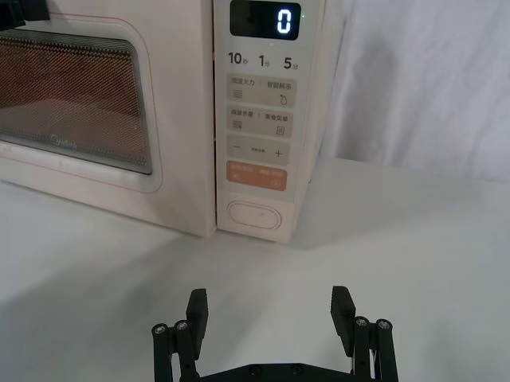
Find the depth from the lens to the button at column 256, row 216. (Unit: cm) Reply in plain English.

The button at column 256, row 216 has a depth from the camera of 32.0 centimetres.

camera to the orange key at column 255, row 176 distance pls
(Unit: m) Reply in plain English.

The distance from the camera to the orange key at column 255, row 176 is 0.296 metres.

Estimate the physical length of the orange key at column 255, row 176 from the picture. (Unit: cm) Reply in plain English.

Measured along its longest side, the orange key at column 255, row 176 is about 5.8 centimetres.

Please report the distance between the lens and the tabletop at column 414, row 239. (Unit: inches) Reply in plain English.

Looking through the camera, the tabletop at column 414, row 239 is about 14.5 inches away.

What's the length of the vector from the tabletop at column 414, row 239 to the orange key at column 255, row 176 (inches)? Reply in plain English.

Taking depth into account, the tabletop at column 414, row 239 and the orange key at column 255, row 176 are 8.4 inches apart.

